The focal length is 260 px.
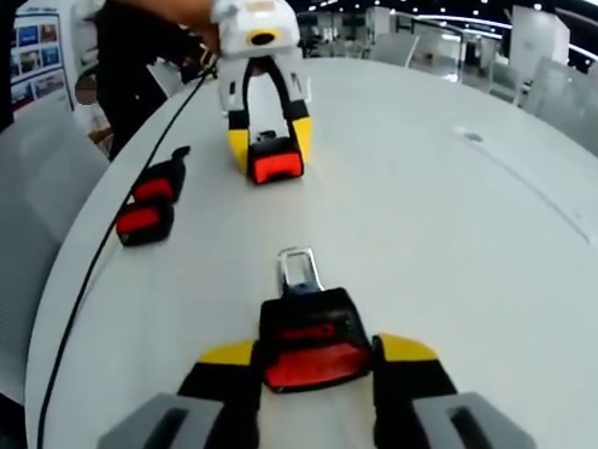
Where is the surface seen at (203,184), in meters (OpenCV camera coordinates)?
(-0.105, -0.044, 0.264)

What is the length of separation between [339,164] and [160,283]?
8.21 inches

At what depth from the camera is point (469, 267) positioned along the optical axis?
15.2 cm

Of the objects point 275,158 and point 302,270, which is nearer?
point 302,270

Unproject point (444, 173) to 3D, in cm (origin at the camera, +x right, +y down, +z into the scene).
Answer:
(16.1, -5.8, 24.7)

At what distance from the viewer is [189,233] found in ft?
0.67

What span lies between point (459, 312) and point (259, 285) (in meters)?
0.13

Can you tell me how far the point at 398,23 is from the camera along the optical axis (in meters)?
4.34

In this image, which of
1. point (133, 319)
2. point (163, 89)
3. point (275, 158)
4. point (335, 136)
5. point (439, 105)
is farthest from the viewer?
point (163, 89)

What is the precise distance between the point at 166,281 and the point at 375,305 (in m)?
0.14

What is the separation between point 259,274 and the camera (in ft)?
0.55

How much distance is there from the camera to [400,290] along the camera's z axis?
147mm

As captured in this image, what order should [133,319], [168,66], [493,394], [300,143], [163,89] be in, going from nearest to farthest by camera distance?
[493,394] → [133,319] → [300,143] → [163,89] → [168,66]

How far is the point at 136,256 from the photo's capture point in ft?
0.61

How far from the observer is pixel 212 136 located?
0.38 m

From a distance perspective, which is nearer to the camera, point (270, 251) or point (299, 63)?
point (270, 251)

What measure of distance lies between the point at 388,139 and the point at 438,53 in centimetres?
622.0

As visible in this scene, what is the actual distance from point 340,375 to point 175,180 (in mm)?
233

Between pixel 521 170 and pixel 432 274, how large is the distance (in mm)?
270

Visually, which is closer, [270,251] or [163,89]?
[270,251]

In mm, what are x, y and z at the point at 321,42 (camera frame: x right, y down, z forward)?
(492, -4353, 4964)

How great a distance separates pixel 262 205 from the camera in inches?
8.79

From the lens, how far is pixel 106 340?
0.13m
